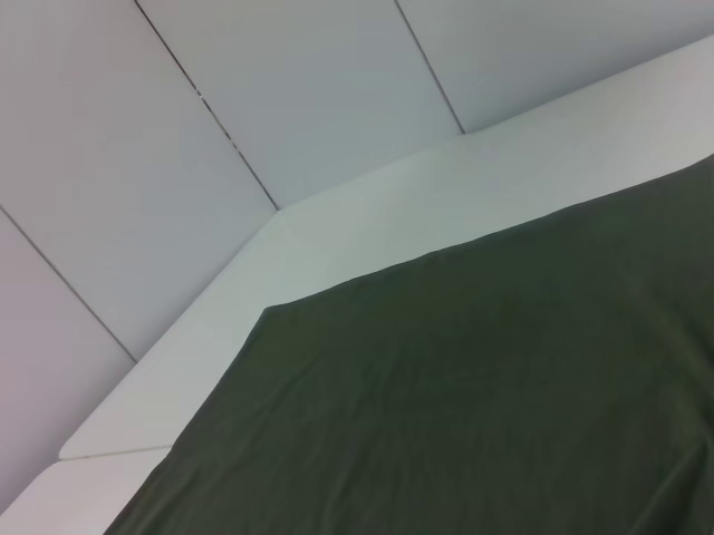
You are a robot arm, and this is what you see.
i need the depth for the spot at pixel (395, 463)
[A] 135 millimeters
[B] 450 millimeters
[C] 202 millimeters
[D] 301 millimeters
[B]
Out of the spot at pixel (348, 127) and the spot at pixel (684, 489), which one is the farther away?
[A] the spot at pixel (684, 489)
[B] the spot at pixel (348, 127)
[B]
For this image, determine the depth of the spot at pixel (368, 171).
[A] 1078 millimeters
[B] 2461 millimeters
[C] 1629 millimeters
[A]
Quick one: depth of the spot at pixel (50, 86)?
[A] 919 millimeters
[B] 1643 millimeters
[A]
Find the depth of the spot at pixel (251, 367).
[A] 709 millimeters
[B] 1693 millimeters
[C] 2617 millimeters
[D] 1096 millimeters
[A]
How far from the camera would you say the spot at pixel (674, 118) is?
[A] 651 millimeters
[B] 166 millimeters
[C] 329 millimeters
[D] 1287 millimeters
[A]
